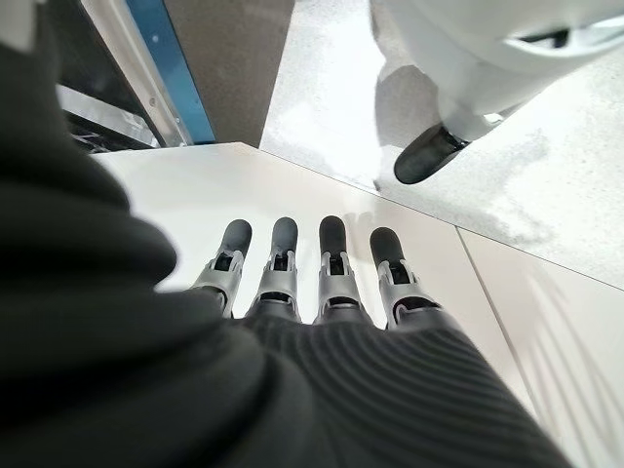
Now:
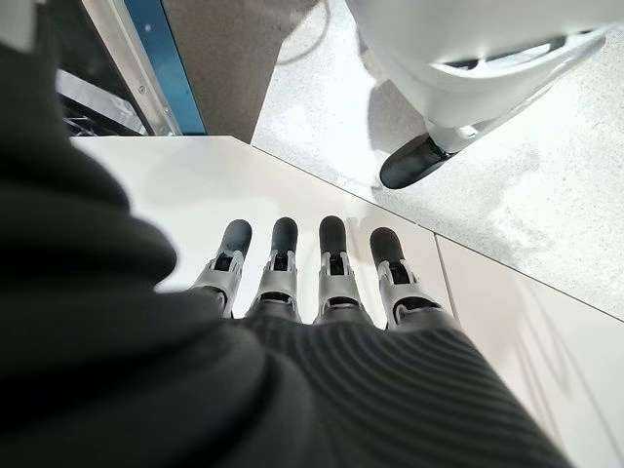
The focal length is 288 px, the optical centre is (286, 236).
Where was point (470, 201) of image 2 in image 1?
[488, 190]
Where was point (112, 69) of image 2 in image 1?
[122, 83]
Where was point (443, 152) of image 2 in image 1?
[458, 141]
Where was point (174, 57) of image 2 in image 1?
[182, 66]
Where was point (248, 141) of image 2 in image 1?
[256, 146]
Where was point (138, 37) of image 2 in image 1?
[147, 49]
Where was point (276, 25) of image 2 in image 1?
[277, 28]
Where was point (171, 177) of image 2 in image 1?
[188, 187]
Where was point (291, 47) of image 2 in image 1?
[293, 48]
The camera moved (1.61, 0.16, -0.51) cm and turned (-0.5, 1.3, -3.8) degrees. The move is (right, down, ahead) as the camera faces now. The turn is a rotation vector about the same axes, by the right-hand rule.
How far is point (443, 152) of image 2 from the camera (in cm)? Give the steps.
In image 1: (458, 141)
Lens distortion: small
Without the rotation = (458, 141) rotated by (0.5, -1.3, 3.8) degrees = (456, 151)
Disparity in x = 456 - 443 = 13 px
Pixels from centre = 456 - 286 = 170 px
Depth = (focal length · move right - pixels from centre · move ahead) / disparity = (288 · 1.61 - 170 · (-0.51)) / 13 = (463.68 - (-86.7)) / 13 = 550.38 / 13 = 42.3 cm
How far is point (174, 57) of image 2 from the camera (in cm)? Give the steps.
In image 1: (182, 66)
Lens distortion: small
Without the rotation = (182, 66) rotated by (0.5, -1.3, 3.8) degrees = (186, 54)
Disparity in x = 186 - 174 = 12 px
Pixels from centre = 186 - 286 = -100 px
Depth = (focal length · move right - pixels from centre · move ahead) / disparity = (288 · 1.61 - (-100) · (-0.51)) / 12 = (463.68 - 51) / 12 = 412.68 / 12 = 34.4 cm
